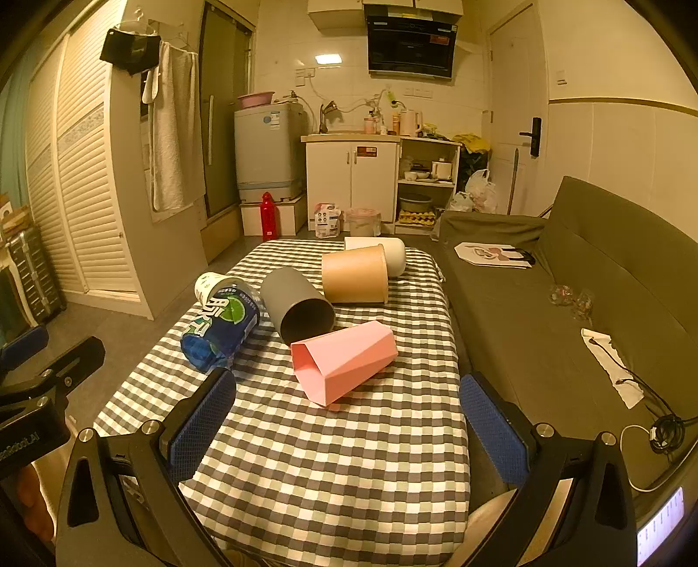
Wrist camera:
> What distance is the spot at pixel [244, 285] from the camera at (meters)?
Maybe 0.32 m.
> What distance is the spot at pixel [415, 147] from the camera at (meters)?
Maybe 1.95 m.
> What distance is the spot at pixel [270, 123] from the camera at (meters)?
Maybe 1.64 m.
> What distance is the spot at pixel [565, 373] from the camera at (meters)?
Maybe 0.50 m.
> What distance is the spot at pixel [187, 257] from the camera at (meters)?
Maybe 1.41 m.
